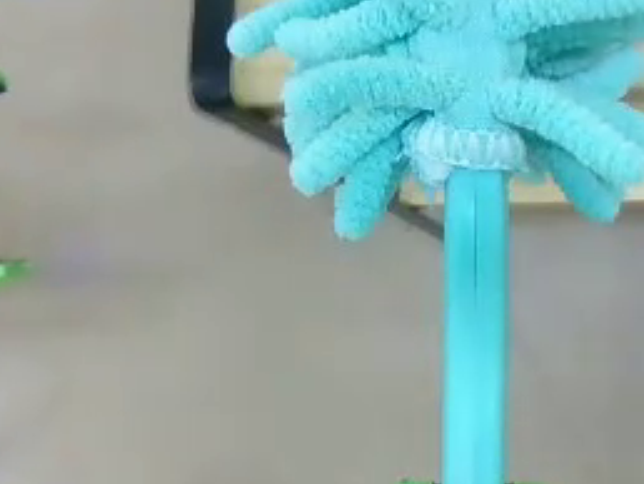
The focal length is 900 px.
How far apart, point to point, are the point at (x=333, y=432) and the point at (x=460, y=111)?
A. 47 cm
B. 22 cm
A. 47 cm
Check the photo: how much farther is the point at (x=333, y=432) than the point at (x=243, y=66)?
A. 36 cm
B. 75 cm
A. 36 cm
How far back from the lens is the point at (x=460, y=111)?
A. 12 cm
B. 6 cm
A. 12 cm
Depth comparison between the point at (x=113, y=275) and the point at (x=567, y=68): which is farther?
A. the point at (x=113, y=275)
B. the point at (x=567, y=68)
A. the point at (x=113, y=275)
